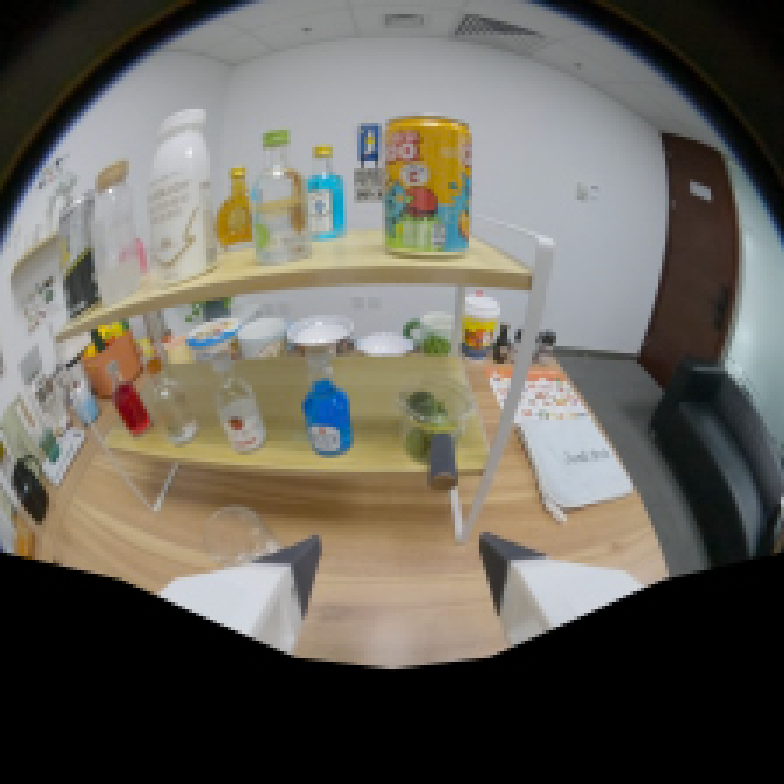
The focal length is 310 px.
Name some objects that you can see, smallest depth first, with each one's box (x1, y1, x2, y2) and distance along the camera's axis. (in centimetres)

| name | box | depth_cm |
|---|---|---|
| yellow can | [385, 116, 472, 256] | 12.8 |
| clear glass bottle | [252, 130, 312, 262] | 14.5 |
| two-tier wooden shelf | [56, 231, 536, 476] | 17.7 |
| clear glass bottle | [308, 147, 343, 242] | 21.9 |
| blue glass bottle | [301, 354, 354, 458] | 24.1 |
| clear glass bottle | [217, 168, 252, 252] | 24.1 |
| clear glass bottle | [214, 350, 266, 452] | 24.3 |
| clear glass bottle | [147, 354, 200, 444] | 24.6 |
| glass pot with handle | [396, 374, 476, 490] | 25.3 |
| clear drinking glass | [203, 508, 280, 567] | 26.6 |
| white drawstring bag | [518, 416, 634, 522] | 43.3 |
| white bowl | [287, 315, 354, 350] | 66.8 |
| white bowl | [357, 332, 413, 357] | 69.6 |

